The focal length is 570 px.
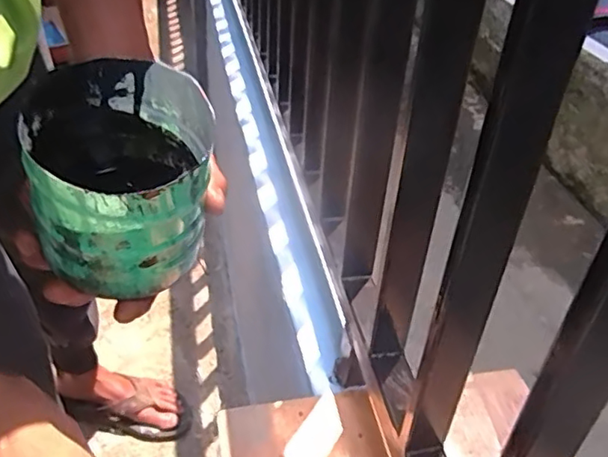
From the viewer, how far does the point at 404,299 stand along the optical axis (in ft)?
1.637

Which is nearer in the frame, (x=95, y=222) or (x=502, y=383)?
(x=95, y=222)

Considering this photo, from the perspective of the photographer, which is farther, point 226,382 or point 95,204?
point 226,382

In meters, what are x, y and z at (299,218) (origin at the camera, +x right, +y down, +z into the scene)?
(-0.007, -0.015, 0.833)

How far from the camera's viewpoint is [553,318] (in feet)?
5.237

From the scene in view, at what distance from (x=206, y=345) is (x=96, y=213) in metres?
1.004

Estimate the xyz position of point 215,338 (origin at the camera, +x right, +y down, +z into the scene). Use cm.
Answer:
(-19.7, 24.2, 126.7)

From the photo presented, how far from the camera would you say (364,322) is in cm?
53.8

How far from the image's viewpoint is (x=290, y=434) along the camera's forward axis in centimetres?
55.5

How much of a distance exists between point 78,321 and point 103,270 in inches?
27.99

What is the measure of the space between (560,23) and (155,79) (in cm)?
21.9

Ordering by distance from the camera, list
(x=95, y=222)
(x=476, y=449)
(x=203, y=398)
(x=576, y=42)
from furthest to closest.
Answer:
(x=203, y=398) > (x=476, y=449) > (x=95, y=222) > (x=576, y=42)

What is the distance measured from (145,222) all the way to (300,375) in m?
0.389

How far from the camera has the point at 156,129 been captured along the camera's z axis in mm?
372

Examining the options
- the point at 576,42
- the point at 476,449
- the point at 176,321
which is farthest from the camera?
the point at 176,321

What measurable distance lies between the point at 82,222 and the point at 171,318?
3.390ft

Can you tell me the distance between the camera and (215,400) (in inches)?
45.00

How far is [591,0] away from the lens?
9.80 inches

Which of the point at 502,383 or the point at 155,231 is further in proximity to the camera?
the point at 502,383

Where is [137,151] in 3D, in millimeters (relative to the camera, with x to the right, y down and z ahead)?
(-111, -51, 385)

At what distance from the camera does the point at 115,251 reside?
1.020ft

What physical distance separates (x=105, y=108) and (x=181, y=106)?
49 mm

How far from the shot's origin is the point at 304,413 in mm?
572
